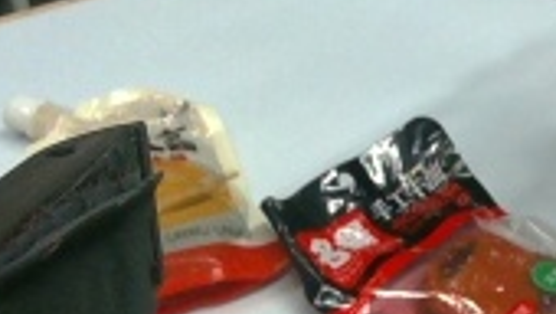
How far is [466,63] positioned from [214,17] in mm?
187

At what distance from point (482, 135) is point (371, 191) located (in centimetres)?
10.2

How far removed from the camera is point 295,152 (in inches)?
15.06

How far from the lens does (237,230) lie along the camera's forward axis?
311mm

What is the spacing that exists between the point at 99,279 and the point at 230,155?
0.955 ft

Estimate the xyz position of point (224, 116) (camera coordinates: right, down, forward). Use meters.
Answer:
(-0.028, -0.023, 0.415)

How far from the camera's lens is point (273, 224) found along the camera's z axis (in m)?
0.299

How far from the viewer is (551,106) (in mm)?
417

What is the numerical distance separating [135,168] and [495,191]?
0.944 feet

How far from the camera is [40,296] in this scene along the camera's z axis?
2.81 inches

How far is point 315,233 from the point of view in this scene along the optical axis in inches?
11.96

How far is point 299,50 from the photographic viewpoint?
0.484 metres

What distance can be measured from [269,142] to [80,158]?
30.9cm

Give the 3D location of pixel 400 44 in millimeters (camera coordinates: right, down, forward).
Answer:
(86, -79, 493)

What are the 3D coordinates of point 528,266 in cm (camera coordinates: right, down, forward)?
(9.7, 4.3, 26.6)

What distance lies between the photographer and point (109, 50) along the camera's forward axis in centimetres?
48.8

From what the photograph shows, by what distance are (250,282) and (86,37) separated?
0.895 ft

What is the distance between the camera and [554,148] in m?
0.377

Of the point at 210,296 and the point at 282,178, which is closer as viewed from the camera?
the point at 210,296
